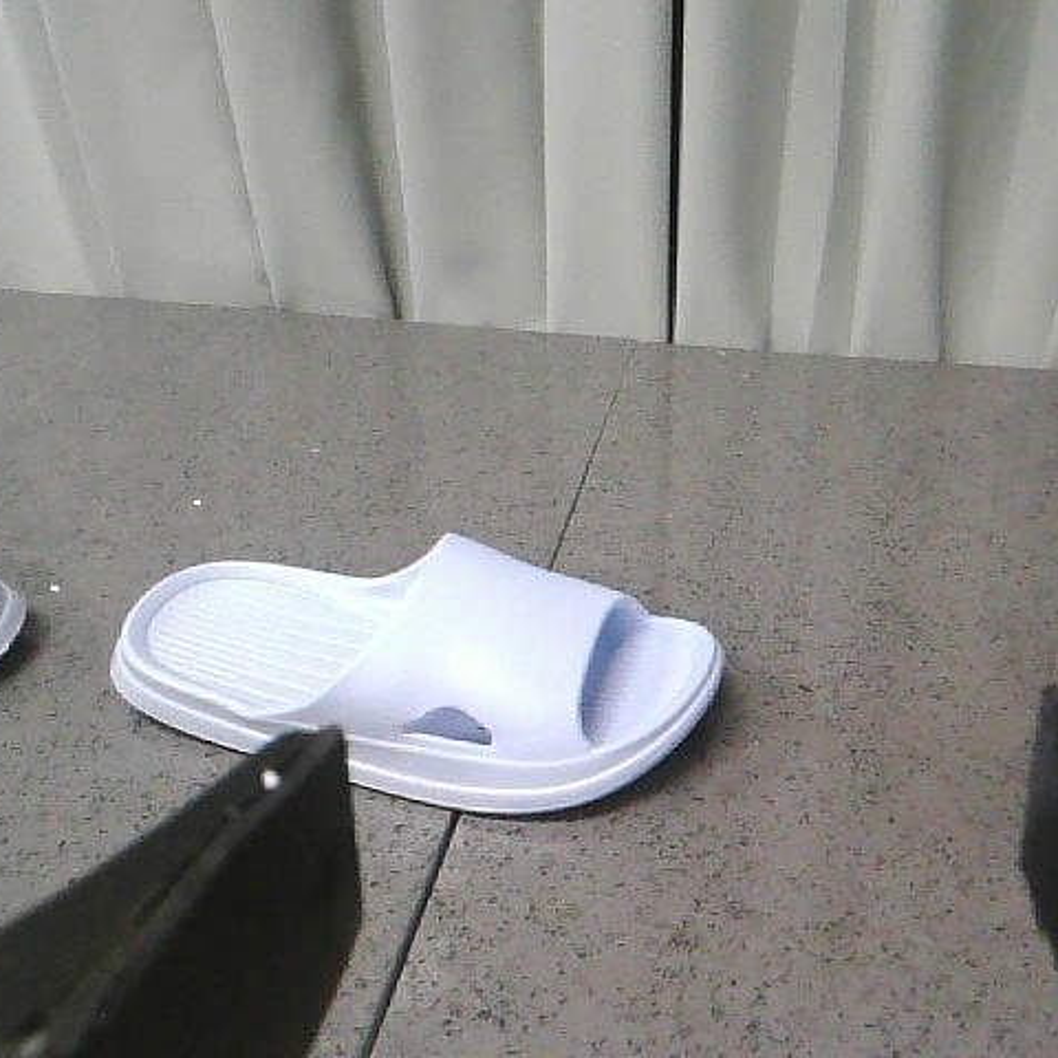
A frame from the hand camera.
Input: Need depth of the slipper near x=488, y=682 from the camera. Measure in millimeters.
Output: Close to 396 millimeters.
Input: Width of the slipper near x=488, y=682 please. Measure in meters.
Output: About 0.103 meters across.
